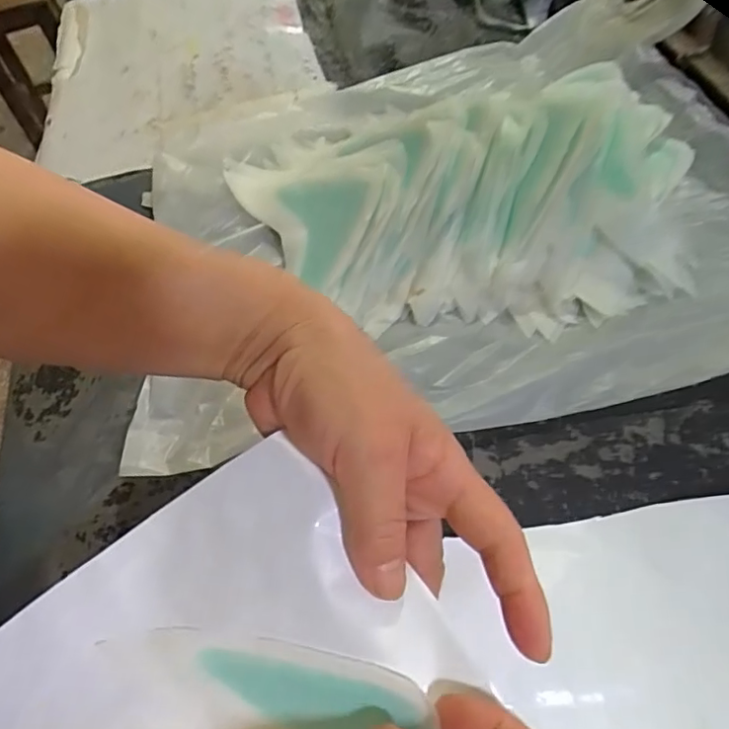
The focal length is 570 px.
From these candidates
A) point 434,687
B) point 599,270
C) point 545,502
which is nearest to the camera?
point 434,687

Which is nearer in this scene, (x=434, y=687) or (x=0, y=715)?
(x=434, y=687)

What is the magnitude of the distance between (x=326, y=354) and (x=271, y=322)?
26 mm

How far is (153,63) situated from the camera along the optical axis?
63.4cm

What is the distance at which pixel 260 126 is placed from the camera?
533 millimetres

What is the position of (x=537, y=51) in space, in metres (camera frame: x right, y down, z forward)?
(0.161, -0.291, 0.532)

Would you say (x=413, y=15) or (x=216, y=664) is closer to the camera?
(x=216, y=664)

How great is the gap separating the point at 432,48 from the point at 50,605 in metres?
0.557

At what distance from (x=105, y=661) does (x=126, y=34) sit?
2.283 feet

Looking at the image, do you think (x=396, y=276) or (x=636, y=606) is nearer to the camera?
(x=636, y=606)

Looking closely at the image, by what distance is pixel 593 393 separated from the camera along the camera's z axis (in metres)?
0.354

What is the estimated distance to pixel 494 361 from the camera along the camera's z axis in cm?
37.3

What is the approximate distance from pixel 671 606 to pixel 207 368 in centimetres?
26.1

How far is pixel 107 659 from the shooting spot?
0.839 ft

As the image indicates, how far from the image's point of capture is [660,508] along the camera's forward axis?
320mm

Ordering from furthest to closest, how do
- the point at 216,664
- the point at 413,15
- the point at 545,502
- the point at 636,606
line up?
1. the point at 413,15
2. the point at 545,502
3. the point at 636,606
4. the point at 216,664

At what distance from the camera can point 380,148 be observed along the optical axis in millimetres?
420

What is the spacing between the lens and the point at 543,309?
398mm

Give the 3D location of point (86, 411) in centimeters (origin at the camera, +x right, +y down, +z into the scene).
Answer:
(-19.1, 3.2, 39.2)

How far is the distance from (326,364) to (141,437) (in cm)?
18.2

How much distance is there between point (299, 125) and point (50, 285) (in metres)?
0.369

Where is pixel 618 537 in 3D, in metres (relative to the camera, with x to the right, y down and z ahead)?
(0.140, 0.095, 0.314)

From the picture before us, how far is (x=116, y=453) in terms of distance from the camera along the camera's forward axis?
36.9cm
